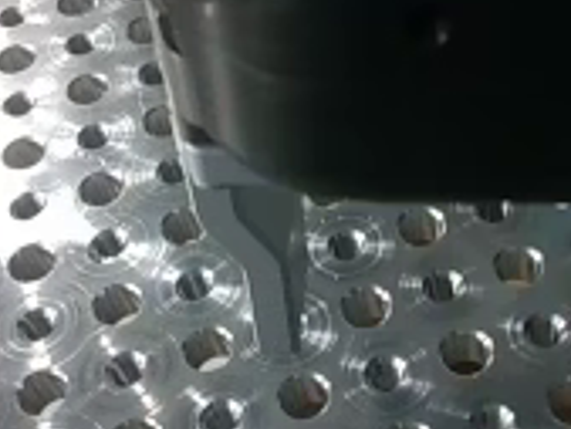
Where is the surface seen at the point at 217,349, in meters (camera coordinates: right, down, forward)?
(-0.012, 0.024, 0.185)

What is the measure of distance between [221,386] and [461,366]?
0.136ft

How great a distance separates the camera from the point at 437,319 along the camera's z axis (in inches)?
6.95

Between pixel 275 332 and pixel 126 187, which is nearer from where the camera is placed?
pixel 275 332

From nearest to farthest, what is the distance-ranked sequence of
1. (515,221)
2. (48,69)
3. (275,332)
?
1. (275,332)
2. (515,221)
3. (48,69)

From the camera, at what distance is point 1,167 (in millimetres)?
216

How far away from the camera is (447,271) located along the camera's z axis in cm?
18.2

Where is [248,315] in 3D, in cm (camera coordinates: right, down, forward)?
(-0.7, 1.8, 18.3)

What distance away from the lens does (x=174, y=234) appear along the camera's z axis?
0.199 metres

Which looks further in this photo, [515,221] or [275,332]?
[515,221]

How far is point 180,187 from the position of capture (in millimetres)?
205

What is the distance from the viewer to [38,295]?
7.65 inches

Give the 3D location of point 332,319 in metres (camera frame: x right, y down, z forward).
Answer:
(0.008, 0.018, 0.180)

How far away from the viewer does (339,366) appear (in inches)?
6.85

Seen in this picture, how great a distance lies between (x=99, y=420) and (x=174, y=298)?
26 mm

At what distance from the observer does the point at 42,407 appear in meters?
0.181

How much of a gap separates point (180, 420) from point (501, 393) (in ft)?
0.177

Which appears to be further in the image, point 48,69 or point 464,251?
point 48,69

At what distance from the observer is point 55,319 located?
7.53 inches

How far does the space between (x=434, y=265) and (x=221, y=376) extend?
0.140 ft

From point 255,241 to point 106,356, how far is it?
0.053m

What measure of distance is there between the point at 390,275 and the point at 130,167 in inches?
2.34

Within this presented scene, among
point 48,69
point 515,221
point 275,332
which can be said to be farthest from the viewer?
point 48,69
